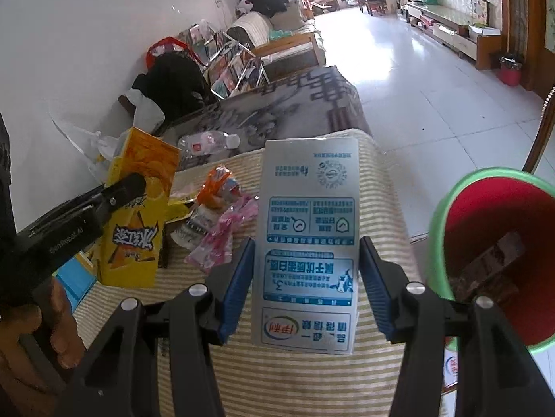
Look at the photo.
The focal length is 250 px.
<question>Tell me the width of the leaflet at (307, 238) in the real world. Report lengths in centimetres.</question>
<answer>approximately 4.8 cm</answer>
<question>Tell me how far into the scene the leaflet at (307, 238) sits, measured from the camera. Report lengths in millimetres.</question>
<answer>approximately 110 mm</answer>
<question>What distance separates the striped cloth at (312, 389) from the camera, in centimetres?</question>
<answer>approximately 19.6 cm</answer>
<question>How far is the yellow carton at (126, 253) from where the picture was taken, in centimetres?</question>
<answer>approximately 15.0 cm</answer>
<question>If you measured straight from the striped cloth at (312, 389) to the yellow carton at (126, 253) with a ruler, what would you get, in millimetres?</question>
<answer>approximately 234 mm</answer>
